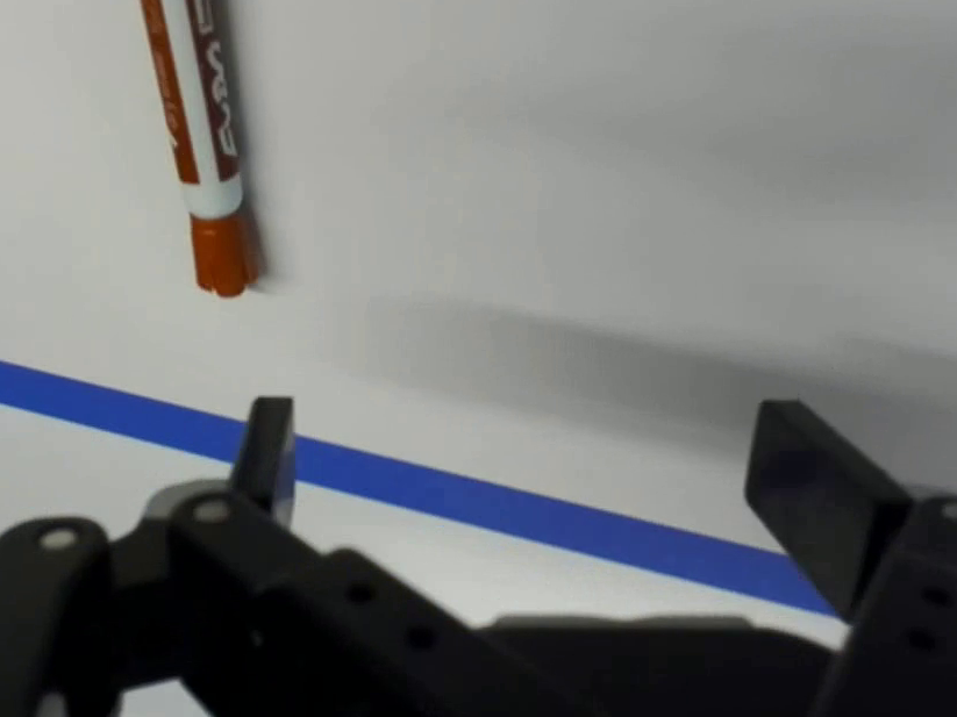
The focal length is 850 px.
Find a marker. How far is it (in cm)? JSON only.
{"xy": [229, 252], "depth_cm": 24.5}
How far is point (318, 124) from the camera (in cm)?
22.6
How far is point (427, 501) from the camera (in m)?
0.298
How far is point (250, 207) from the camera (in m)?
0.247
